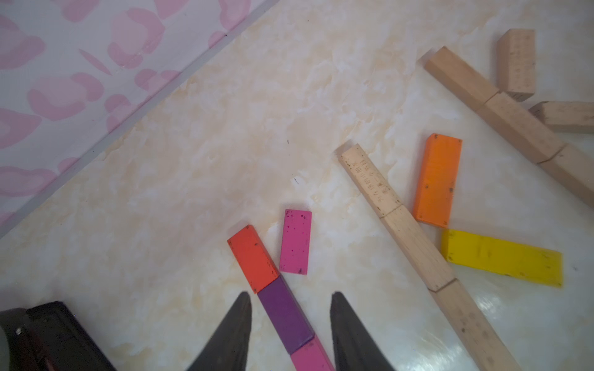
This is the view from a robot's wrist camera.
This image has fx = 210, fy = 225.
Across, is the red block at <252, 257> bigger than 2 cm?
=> Yes.
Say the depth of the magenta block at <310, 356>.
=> 19.5 cm.
